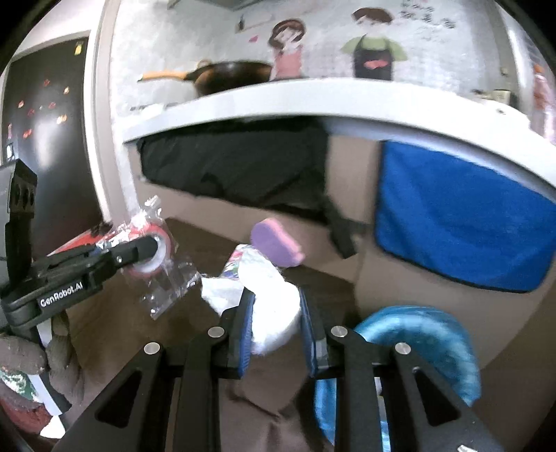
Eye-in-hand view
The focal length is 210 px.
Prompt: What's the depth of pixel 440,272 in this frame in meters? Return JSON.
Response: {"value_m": 0.254}

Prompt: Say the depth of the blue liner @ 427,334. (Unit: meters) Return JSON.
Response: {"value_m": 0.264}

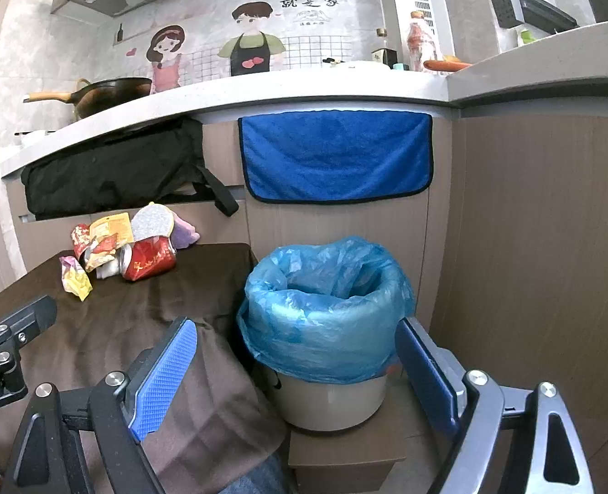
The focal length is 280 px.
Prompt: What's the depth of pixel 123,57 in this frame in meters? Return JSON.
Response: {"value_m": 0.893}

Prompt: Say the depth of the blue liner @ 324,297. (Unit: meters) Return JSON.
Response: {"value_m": 0.356}

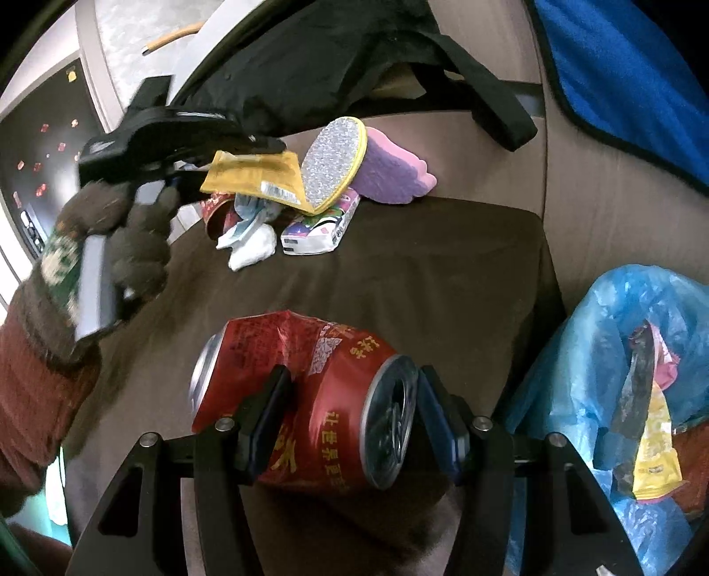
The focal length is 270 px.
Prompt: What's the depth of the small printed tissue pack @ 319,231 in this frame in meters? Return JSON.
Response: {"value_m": 0.234}

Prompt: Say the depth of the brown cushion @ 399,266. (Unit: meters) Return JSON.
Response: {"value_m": 0.203}

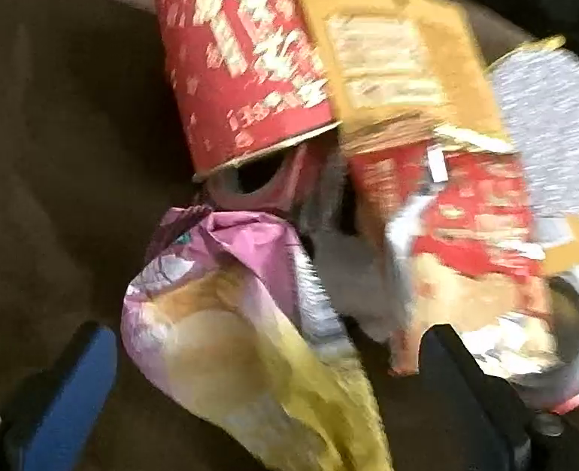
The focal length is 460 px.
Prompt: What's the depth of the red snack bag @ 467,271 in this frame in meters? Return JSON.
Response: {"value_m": 0.140}

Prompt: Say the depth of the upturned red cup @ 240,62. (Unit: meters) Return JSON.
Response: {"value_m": 0.156}

